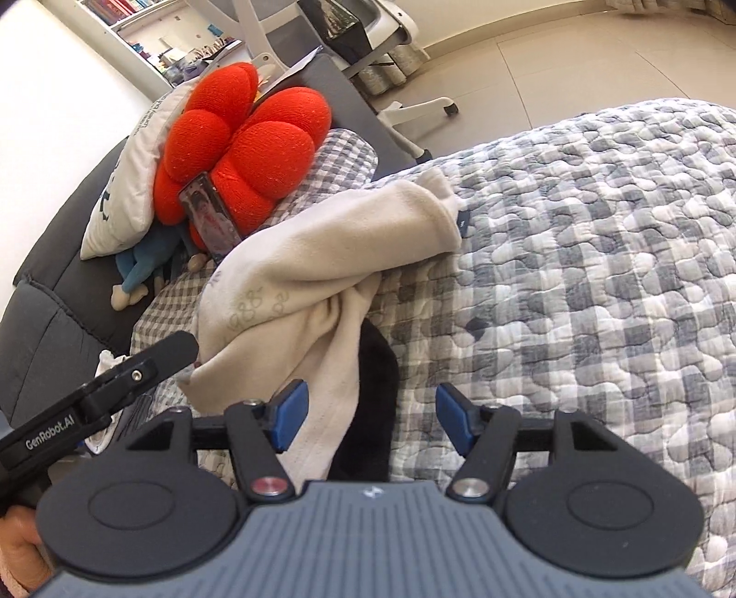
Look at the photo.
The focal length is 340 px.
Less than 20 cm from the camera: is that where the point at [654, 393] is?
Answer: Yep.
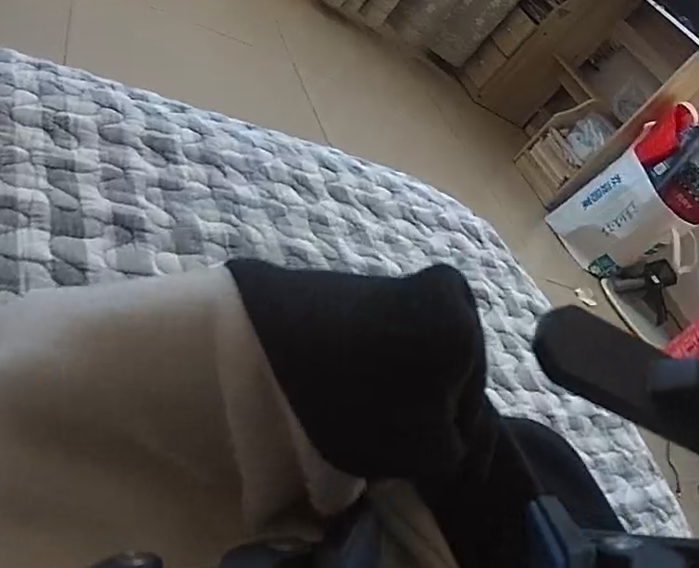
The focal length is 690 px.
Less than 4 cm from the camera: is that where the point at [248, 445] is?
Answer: Nope.
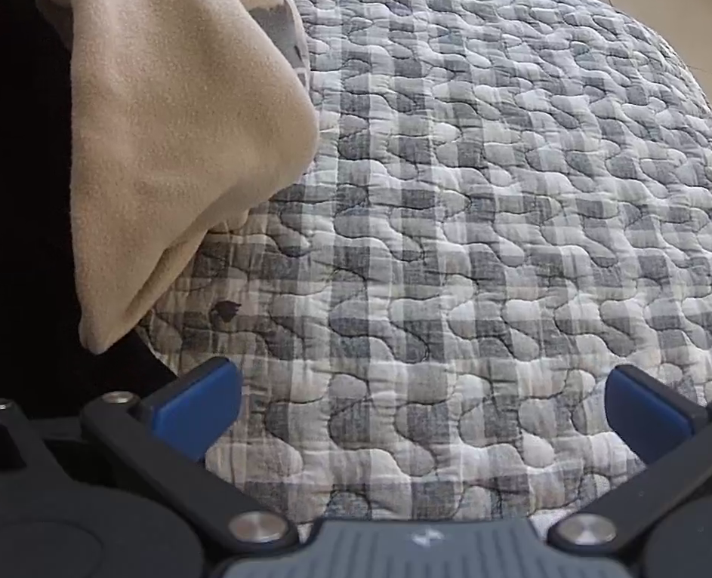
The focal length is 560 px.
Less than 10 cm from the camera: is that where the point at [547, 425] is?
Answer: Nope.
